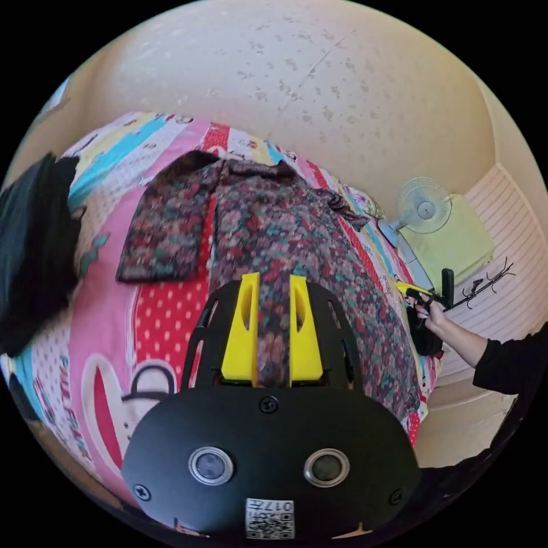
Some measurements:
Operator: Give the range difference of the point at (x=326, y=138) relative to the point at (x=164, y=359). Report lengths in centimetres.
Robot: Approx. 64.1 centimetres
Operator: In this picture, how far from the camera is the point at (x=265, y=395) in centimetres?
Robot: Approx. 4.9 centimetres
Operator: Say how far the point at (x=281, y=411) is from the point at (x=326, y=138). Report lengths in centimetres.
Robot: Approx. 132.7 centimetres
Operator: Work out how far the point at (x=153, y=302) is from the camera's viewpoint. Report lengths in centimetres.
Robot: Approx. 20.3 centimetres
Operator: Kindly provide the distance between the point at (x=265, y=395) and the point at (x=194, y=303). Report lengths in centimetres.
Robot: Approx. 22.4 centimetres
